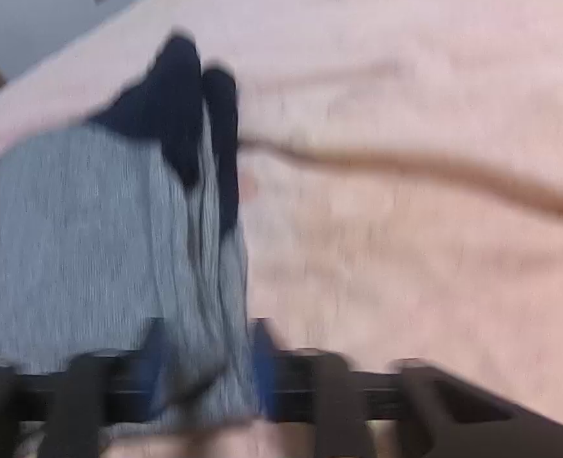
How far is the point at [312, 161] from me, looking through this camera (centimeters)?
About 24.1 cm.
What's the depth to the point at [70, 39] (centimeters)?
About 140.4 cm from the camera.
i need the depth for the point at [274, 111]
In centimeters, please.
Depth: 28.0 cm.
